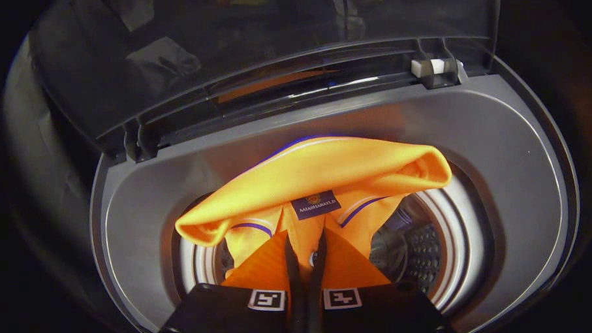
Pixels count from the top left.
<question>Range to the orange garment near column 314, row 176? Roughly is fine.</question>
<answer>11 cm</answer>
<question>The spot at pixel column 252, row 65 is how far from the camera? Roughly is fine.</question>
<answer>11 cm</answer>
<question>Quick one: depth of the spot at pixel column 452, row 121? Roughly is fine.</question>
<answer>11 cm</answer>
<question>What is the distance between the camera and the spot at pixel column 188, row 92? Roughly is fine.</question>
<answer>12 cm</answer>
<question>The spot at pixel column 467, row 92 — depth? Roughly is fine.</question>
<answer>9 cm</answer>
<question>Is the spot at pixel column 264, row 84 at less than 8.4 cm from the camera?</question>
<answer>No</answer>
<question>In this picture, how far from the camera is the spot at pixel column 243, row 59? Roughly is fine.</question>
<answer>11 cm</answer>
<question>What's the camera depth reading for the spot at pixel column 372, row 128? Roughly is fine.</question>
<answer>12 cm</answer>
